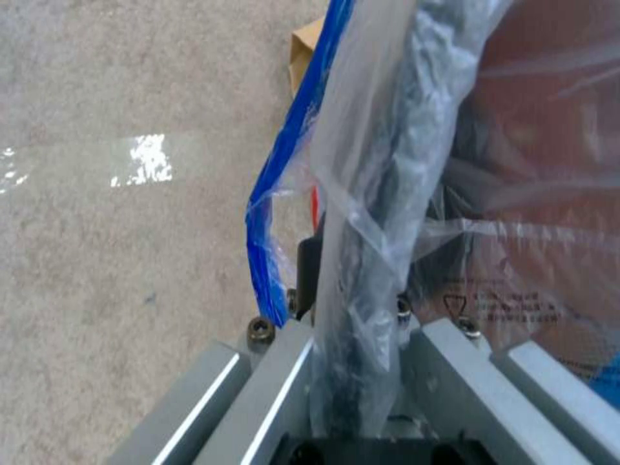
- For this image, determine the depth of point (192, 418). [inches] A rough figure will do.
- 3 inches, roughly.
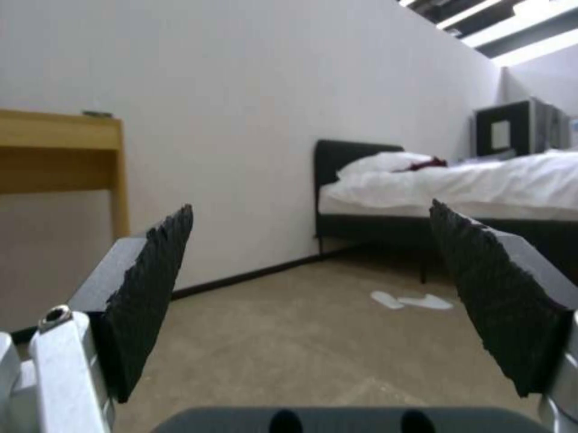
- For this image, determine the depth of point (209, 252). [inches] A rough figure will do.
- 80 inches, roughly.
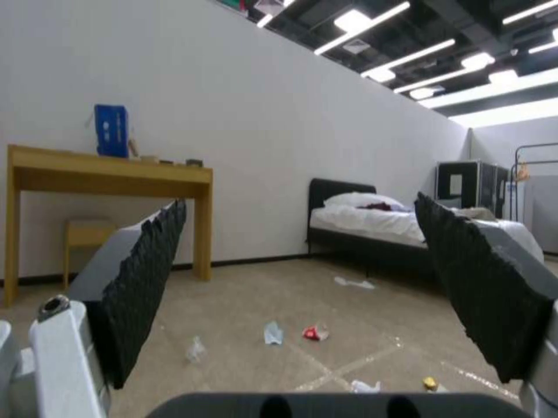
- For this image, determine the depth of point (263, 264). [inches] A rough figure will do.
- 133 inches, roughly.
